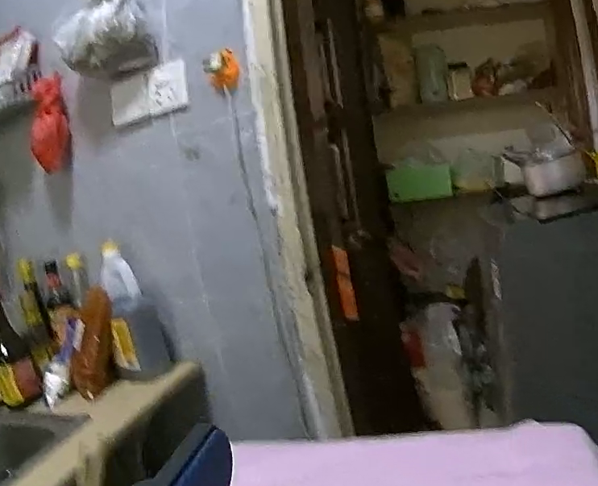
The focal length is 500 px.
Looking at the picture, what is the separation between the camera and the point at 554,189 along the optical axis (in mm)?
1283

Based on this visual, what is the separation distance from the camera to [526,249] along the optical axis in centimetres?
104.7

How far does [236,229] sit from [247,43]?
32.3 cm

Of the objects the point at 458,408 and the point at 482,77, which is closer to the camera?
the point at 458,408

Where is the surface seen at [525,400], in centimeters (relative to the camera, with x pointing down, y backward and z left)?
(40.2, -111.8, -56.6)

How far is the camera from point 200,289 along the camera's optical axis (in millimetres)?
907

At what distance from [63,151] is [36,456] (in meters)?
0.579

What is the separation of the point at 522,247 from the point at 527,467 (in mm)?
746

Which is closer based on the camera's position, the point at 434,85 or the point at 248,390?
the point at 248,390

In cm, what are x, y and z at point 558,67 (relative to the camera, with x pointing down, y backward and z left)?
(-75.3, -174.1, -101.1)

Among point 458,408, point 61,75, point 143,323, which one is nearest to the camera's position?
point 143,323

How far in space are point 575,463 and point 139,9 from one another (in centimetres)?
98.7

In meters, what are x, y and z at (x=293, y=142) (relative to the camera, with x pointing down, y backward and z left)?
(-0.174, -0.852, 0.013)

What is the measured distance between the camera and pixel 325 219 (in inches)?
37.83

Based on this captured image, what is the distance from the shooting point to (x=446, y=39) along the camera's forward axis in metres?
1.945

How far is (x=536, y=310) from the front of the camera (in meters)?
1.064

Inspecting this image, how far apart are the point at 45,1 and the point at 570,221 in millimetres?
1328

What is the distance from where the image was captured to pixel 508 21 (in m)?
1.846

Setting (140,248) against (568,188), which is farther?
(568,188)

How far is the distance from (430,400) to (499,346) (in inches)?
19.86

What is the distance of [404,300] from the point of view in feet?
5.947

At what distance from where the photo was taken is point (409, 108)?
1978 mm

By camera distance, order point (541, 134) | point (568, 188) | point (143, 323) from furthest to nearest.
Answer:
point (541, 134) → point (568, 188) → point (143, 323)
